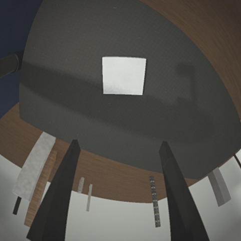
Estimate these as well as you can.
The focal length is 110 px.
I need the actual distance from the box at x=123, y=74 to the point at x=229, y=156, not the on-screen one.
48.7 inches
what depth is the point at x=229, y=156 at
28.4 inches
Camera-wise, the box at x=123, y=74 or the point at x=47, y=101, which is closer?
the box at x=123, y=74
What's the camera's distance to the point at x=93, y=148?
22.7 inches
